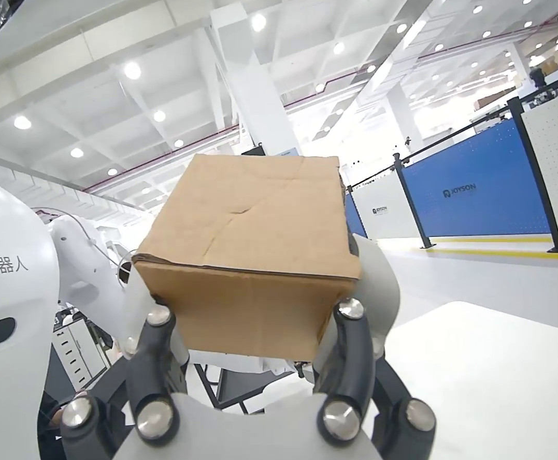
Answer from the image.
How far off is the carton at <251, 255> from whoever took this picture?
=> Around 8.7 cm.
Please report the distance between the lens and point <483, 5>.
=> Close to 402.3 cm.
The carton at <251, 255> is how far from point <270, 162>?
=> 5.9 cm or so.
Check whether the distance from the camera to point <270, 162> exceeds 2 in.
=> Yes
